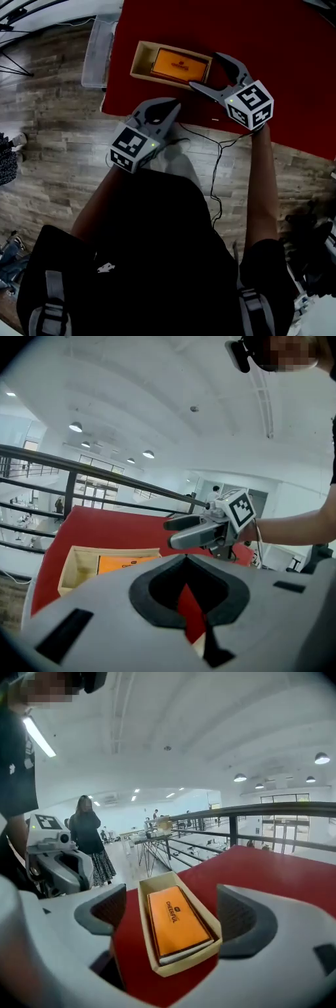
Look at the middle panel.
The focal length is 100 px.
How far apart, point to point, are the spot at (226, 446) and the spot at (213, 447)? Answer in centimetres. I'd say 50.6 cm.
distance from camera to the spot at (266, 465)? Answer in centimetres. Somewhere near 165.5 cm.
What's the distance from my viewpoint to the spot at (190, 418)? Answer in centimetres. Maybe 272.5 cm.
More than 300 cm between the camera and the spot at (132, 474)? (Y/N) Y
